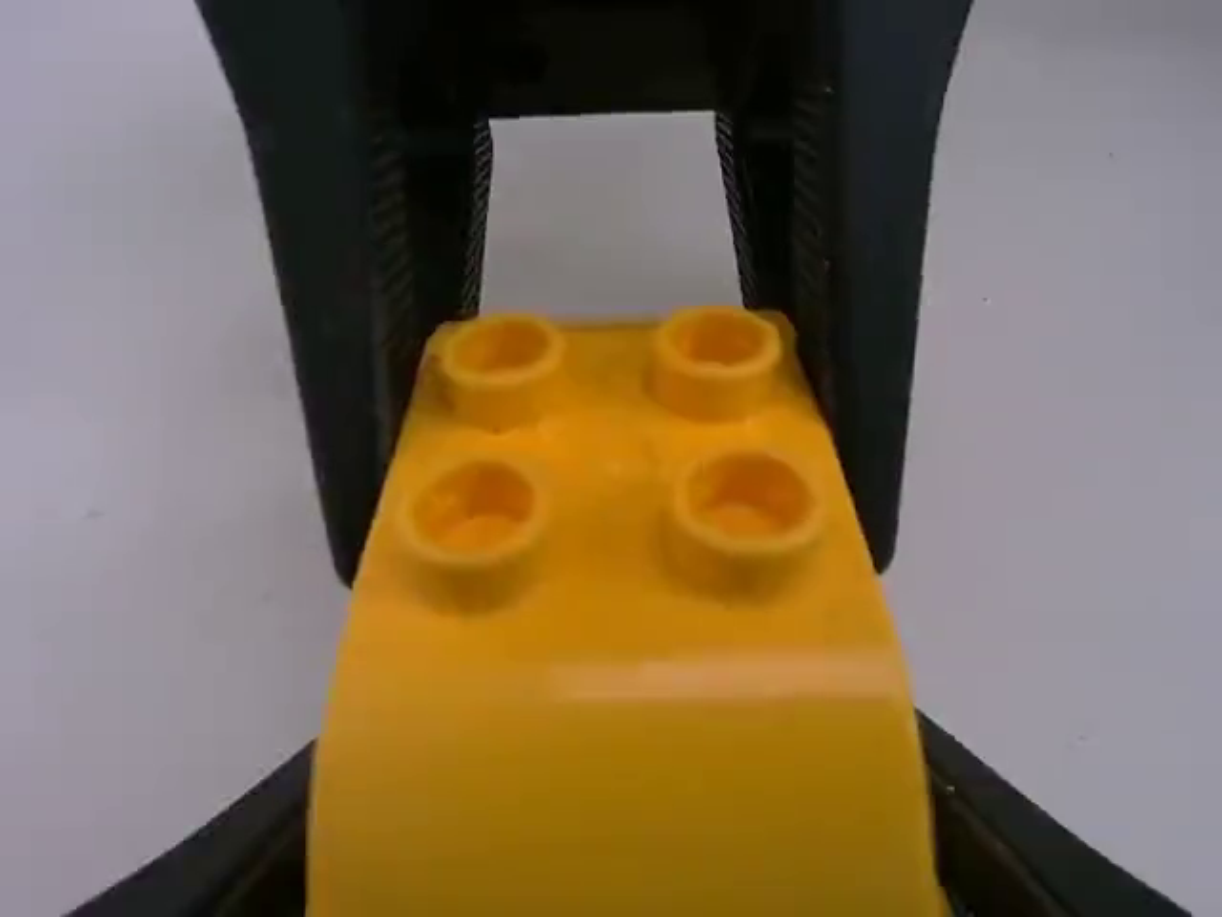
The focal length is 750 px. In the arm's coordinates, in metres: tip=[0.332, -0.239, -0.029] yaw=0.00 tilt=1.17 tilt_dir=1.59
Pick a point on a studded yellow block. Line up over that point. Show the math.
Studded yellow block: at (615, 767)
Where the gripper would land: (631, 736)
Error right in the picture ~ 0.000 m
Error up in the picture ~ -0.020 m
Picture right, in the arm's axes = (cos(yaw), sin(yaw)) = (cos(0.00), sin(0.00)) = (1.000, 0.000)
Picture up, in the arm's axes = (-sin(yaw), cos(yaw)) = (0.000, 1.000)
Move = error right * picture right + error up * picture up = 0.000 * (1.000, 0.000) + (-0.020) * (0.000, 1.000) = (0.000, -0.020) m
Goal = tip + move = (0.332, -0.239) + (0.000, -0.020) = (0.332, -0.259) m
Distance to move = sqrt(0.000**2 + (-0.020)**2) = 0.02000 m
Lined up before the move (within 0.02 m)? 0.02000 >= 0.02, so no
